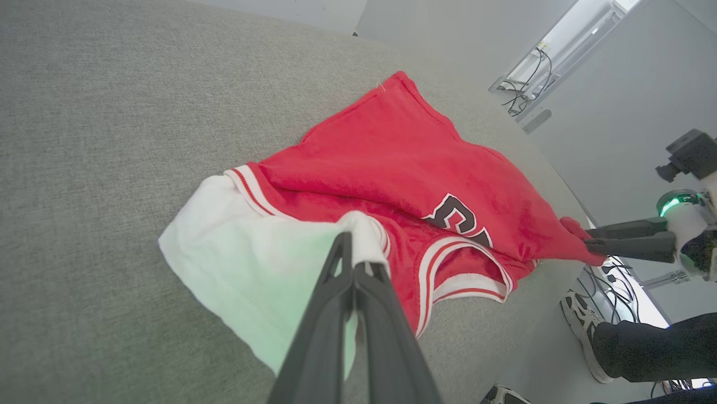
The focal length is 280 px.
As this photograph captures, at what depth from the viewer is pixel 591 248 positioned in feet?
0.87

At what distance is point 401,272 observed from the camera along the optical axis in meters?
0.21

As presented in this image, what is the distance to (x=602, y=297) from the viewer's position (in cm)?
94.1

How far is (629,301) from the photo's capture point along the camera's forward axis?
98.6cm

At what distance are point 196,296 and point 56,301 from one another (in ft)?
0.20

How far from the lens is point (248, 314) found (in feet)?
0.44

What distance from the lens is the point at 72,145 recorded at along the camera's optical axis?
0.15m

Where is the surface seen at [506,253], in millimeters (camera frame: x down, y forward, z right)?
(60, 277, 151)

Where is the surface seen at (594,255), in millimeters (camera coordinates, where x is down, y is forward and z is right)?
(61, 263, 233)

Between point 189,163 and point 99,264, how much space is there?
75 millimetres

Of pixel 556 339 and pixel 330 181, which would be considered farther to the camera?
pixel 556 339

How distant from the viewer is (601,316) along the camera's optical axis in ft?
2.90

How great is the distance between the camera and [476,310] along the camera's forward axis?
0.773 feet

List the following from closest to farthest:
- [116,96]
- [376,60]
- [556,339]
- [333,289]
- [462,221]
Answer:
1. [333,289]
2. [116,96]
3. [462,221]
4. [376,60]
5. [556,339]

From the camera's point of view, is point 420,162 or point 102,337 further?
point 420,162

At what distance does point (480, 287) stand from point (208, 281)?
0.22 m

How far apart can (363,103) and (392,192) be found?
0.385 ft

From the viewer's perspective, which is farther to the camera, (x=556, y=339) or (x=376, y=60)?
(x=556, y=339)

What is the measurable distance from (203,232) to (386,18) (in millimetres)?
768

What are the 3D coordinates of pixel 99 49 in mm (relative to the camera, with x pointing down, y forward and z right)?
(-112, 201, -199)

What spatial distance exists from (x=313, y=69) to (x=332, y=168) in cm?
14.5

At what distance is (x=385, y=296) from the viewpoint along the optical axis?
0.226 feet

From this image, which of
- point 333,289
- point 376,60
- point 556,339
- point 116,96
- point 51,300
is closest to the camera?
point 333,289
